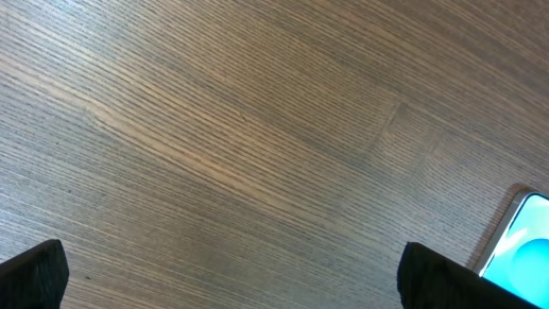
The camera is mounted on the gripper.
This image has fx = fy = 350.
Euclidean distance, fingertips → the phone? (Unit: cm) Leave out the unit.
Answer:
25.5
